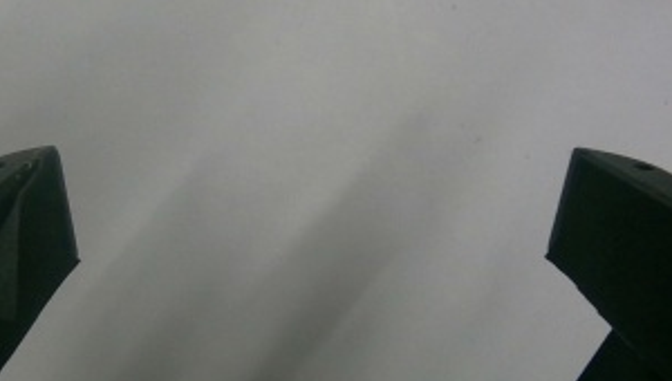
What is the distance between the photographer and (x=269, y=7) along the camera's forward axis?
129 mm

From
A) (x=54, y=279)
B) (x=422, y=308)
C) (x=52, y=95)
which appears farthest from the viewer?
(x=422, y=308)

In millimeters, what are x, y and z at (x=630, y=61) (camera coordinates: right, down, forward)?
(91, -40, 160)

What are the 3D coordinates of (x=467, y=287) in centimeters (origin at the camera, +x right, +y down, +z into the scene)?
(3.7, 2.8, 14.4)

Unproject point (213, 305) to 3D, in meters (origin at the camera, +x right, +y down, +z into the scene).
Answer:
(-0.032, 0.030, 0.124)

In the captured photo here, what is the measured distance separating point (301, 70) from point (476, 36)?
0.05m

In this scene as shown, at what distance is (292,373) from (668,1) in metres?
0.16

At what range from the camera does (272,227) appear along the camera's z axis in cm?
12.9

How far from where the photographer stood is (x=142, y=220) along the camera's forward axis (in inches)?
4.71

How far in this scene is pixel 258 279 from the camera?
128 millimetres

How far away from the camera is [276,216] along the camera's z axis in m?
0.13

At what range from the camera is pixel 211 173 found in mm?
124

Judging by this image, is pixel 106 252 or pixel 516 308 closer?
pixel 106 252

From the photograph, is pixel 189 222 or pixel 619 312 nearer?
pixel 619 312

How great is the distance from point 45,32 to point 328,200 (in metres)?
0.08

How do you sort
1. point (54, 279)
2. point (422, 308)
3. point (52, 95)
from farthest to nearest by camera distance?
1. point (422, 308)
2. point (52, 95)
3. point (54, 279)

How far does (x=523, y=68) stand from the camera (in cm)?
14.9

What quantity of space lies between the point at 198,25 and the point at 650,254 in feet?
0.36

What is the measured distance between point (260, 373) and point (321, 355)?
0.02 meters

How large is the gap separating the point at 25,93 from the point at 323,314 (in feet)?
0.31

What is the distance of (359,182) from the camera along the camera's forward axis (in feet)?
0.44

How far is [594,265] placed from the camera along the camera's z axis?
8.8cm

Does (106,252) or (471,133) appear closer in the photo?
(106,252)
